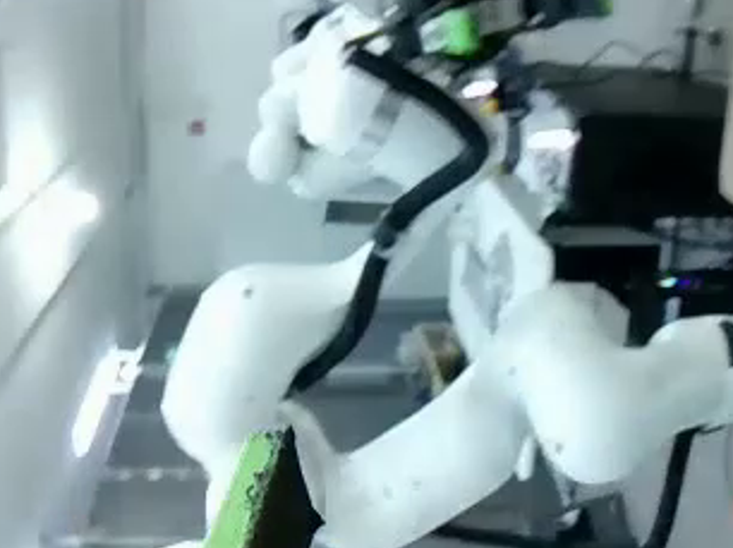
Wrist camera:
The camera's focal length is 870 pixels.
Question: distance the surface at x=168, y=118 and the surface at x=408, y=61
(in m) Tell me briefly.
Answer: The distance is about 5.10 metres.

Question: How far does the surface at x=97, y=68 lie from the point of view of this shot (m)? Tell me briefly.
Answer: The depth is 4.59 metres.

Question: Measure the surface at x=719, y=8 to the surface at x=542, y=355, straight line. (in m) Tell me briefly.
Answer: About 2.18 metres.

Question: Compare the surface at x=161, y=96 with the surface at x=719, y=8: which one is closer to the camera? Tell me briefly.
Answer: It looks like the surface at x=719, y=8 is nearer.

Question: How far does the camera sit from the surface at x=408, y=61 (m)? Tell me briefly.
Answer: Roughly 0.64 metres from the viewpoint.

